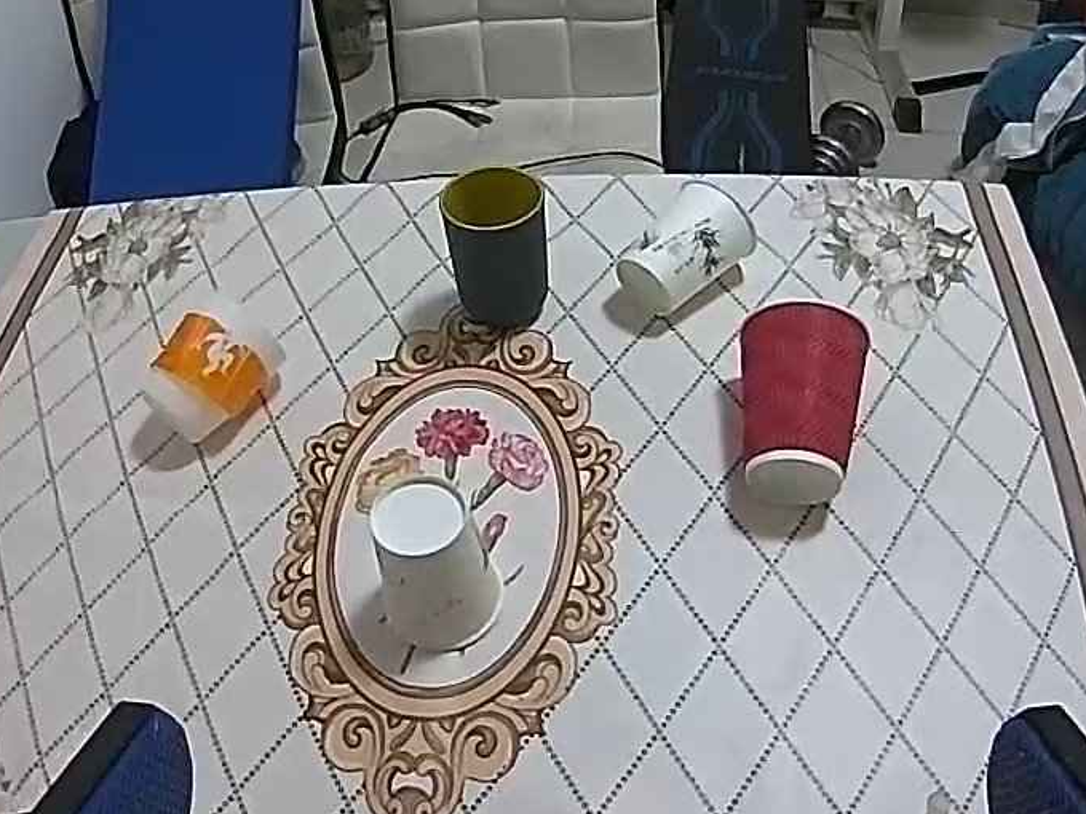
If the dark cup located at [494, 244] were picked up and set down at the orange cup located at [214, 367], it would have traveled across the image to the left.
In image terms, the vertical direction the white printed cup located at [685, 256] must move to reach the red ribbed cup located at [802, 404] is down.
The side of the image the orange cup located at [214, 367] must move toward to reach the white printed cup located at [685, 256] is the right.
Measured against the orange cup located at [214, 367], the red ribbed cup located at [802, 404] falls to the right in the image.
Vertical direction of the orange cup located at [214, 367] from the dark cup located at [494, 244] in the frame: down
